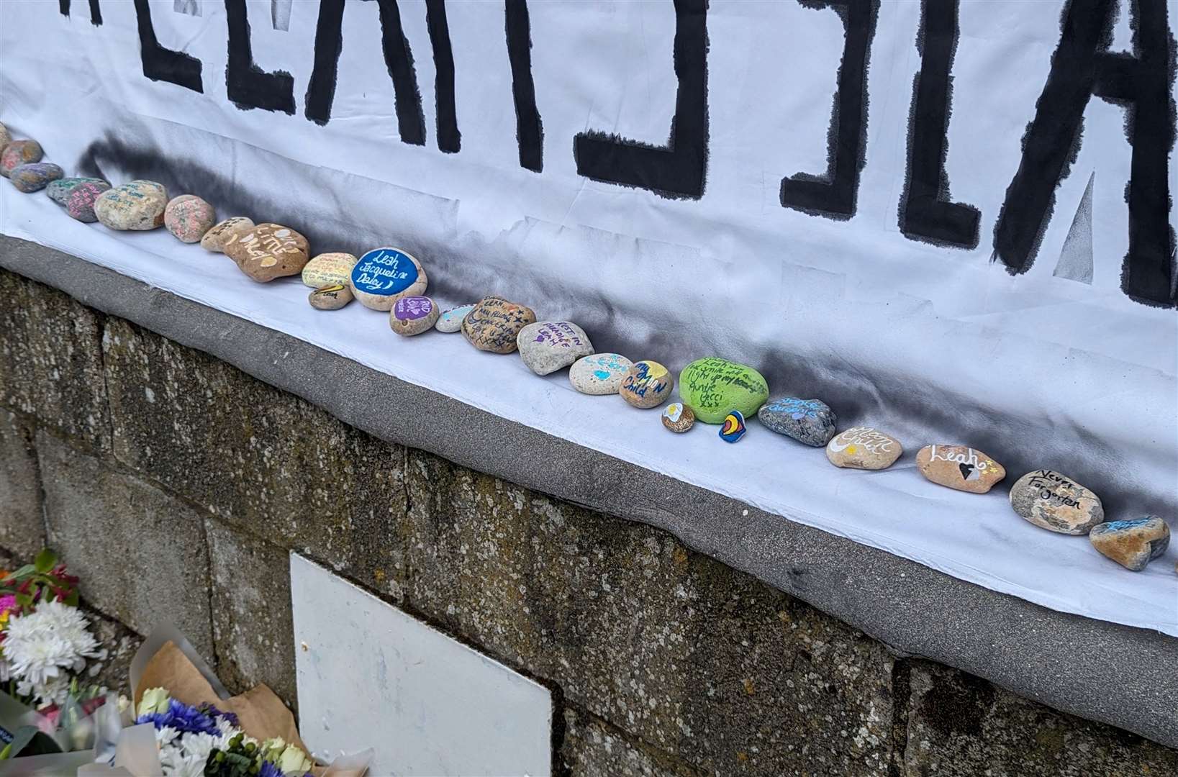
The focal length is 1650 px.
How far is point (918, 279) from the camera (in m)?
1.407
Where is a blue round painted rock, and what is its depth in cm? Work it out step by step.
Location: (386, 278)
Edges: (352, 284), (424, 271)
Size in the image = sqrt((424 - 352)**2 + (284 - 271)**2) = 73 px
Physical size ~ 7.6 cm
Distance = focal length * physical size / size in the image = 1650 * 7.6 / 73 = 171.8 cm
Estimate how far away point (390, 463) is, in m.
1.680
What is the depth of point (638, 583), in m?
1.531
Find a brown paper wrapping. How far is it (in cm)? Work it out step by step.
Location: (201, 691)
Edges: (149, 663), (323, 769)
Size in the image = sqrt((323 - 149)**2 + (769 - 663)**2) = 204 px
Physical size ~ 23.9 cm
Distance = focal length * physical size / size in the image = 1650 * 23.9 / 204 = 193.3 cm
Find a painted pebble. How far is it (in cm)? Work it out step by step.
Location: (959, 467)
Edges: (917, 458), (1004, 477)
Size in the image = sqrt((1004 - 917)**2 + (477 - 458)**2) = 89 px
Physical size ~ 7.6 cm
Distance = focal length * physical size / size in the image = 1650 * 7.6 / 89 = 140.9 cm
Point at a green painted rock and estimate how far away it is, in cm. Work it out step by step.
Location: (721, 388)
Edges: (678, 386), (768, 392)
Size in the image = sqrt((768 - 678)**2 + (392 - 386)**2) = 90 px
Physical size ~ 8.2 cm
Distance = focal length * physical size / size in the image = 1650 * 8.2 / 90 = 150.3 cm
